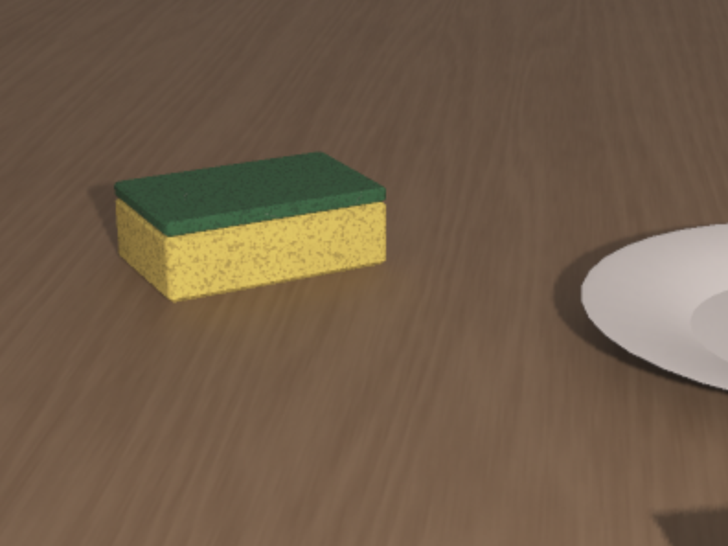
1. What's the camera depth reading for the sponge @ (250, 225)? Roughly is fine.
62 cm.
2. i need the depth for the spot at (166, 280)
Roughly is fine.
61 cm.
3. Quick one: depth of the spot at (664, 352)? Roughly is fine.
53 cm.
4. Work out how far the spot at (289, 480) is from the camera's viewpoint. Roughly is fine.
48 cm.
5. Say the depth of the spot at (701, 363). Roughly is fine.
53 cm.
